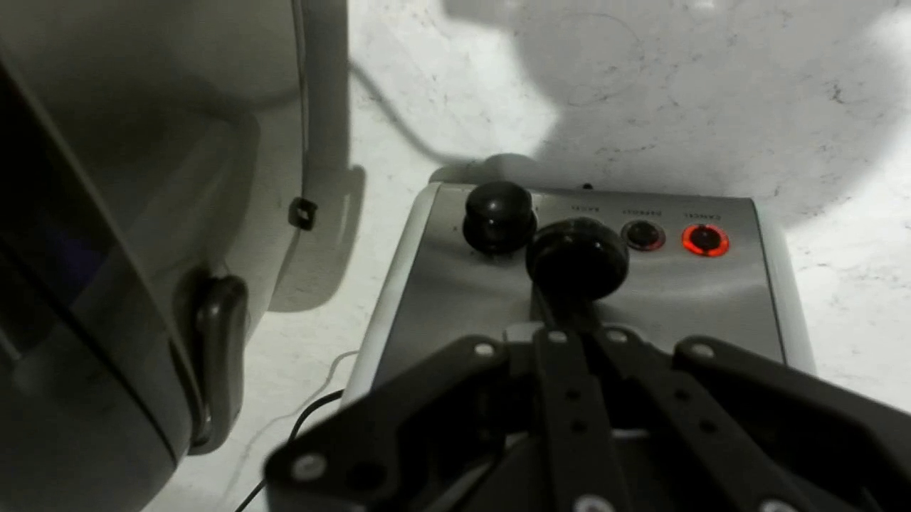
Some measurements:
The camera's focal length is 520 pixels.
If every pixel's y is replaced by the image height minus y, which side of the red-lit button seen at (704, 240) does the dial seen at (500, 214) land on, left or right? Format: JSON
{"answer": "left"}

To crop the dial seen at (500, 214) out of this picture while leaving the red-lit button seen at (704, 240) in, which edge, right or left, should the crop come from? Format: JSON
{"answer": "left"}

